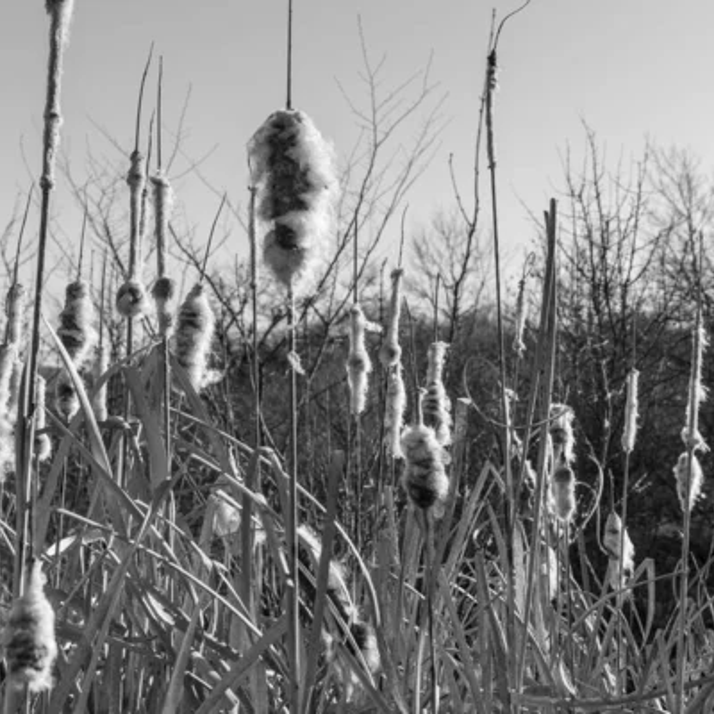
Width-wise, the bulrush at 393,370 comes in at 0.02 m.
The real-world length of the bulrush at 393,370 comes to approximately 0.23 m.
